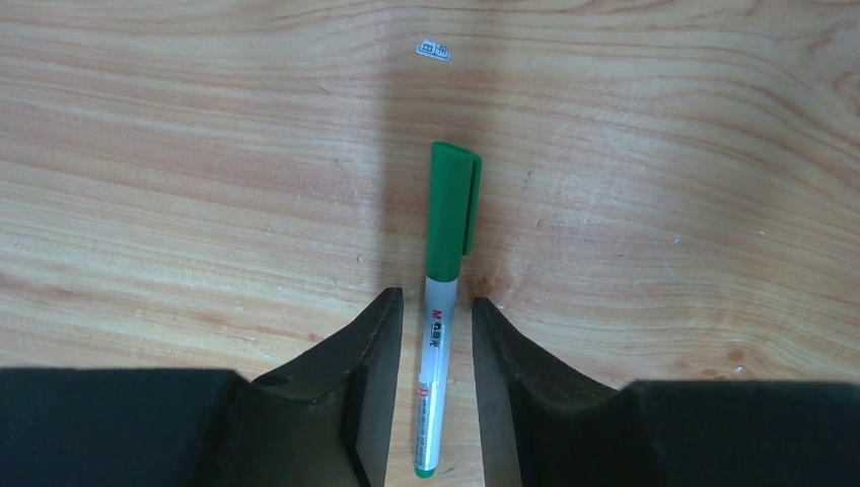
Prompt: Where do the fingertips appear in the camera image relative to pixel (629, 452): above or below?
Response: above

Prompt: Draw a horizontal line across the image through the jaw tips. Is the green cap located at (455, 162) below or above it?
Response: above

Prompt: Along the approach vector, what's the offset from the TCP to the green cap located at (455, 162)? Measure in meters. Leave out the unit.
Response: 0.01

